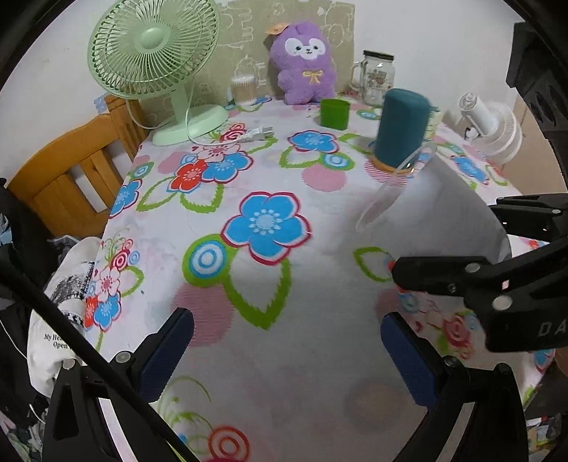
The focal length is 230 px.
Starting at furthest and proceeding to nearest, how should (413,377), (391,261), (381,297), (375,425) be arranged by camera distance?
(391,261) > (381,297) > (375,425) > (413,377)

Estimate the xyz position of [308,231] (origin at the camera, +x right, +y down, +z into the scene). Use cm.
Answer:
(2.3, 0.0, 21.0)

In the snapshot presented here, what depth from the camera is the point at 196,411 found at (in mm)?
112

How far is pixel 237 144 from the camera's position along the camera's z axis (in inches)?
13.16

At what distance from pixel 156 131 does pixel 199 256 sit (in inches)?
14.31

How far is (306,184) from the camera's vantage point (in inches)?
10.04

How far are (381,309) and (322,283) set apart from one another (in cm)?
5.3

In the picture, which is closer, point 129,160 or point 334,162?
point 334,162

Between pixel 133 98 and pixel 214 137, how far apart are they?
0.170m

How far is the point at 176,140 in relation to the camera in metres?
0.370

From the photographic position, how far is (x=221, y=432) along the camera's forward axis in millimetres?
102

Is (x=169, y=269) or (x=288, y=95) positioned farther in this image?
(x=288, y=95)

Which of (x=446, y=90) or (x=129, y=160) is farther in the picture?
(x=446, y=90)

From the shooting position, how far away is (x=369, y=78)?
400 mm

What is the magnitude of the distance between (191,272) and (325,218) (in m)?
0.138

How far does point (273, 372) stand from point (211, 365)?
0.046 metres

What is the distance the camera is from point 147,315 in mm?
162

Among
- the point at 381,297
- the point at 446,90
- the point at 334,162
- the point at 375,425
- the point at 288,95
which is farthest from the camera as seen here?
the point at 446,90

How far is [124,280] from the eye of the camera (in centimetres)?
18.5

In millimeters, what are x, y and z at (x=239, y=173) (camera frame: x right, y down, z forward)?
(-57, -74, 278)

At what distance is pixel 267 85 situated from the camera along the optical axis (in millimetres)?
485

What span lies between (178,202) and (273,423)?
0.821 ft

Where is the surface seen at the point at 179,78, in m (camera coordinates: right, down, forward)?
(-0.169, -0.252, 0.276)
